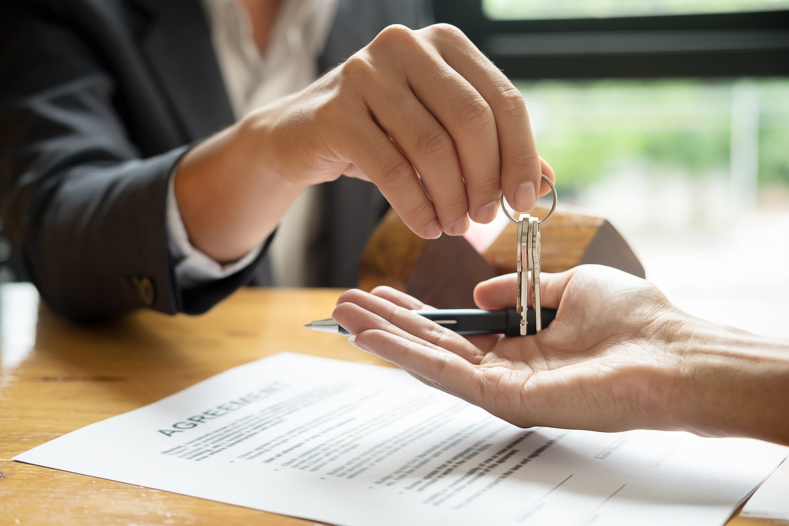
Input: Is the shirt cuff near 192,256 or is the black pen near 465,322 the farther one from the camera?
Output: shirt cuff
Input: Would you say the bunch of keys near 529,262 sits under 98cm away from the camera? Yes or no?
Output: Yes.
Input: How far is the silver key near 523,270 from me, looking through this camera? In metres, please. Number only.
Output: 0.470
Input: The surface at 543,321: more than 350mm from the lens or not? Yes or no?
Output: Yes.
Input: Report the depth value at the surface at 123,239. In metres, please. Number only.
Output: 0.575
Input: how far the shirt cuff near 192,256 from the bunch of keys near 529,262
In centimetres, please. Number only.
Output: 22.7
